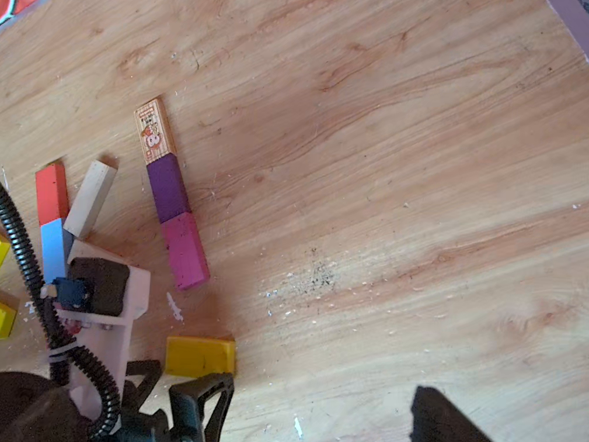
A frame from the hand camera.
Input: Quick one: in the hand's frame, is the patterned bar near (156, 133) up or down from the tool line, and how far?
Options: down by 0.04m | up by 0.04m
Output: down by 0.04m
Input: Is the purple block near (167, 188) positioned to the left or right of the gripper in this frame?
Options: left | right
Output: left
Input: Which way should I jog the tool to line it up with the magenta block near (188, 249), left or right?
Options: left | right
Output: left
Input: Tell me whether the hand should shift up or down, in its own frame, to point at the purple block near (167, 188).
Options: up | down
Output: down
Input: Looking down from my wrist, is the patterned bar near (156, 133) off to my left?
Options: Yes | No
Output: Yes
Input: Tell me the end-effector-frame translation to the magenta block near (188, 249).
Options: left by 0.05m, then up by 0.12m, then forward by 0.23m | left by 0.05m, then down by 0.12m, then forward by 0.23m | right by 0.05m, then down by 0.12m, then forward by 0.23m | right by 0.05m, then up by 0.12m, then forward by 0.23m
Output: left by 0.05m, then down by 0.12m, then forward by 0.23m
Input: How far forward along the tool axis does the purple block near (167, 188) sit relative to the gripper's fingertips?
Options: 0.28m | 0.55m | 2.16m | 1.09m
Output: 0.28m
